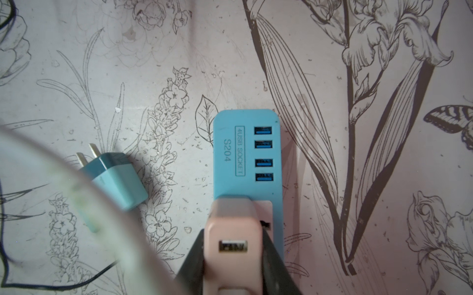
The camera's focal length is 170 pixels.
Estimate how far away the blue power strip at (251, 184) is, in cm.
12.0
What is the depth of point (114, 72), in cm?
15.7
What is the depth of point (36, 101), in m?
0.157
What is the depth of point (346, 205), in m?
0.145
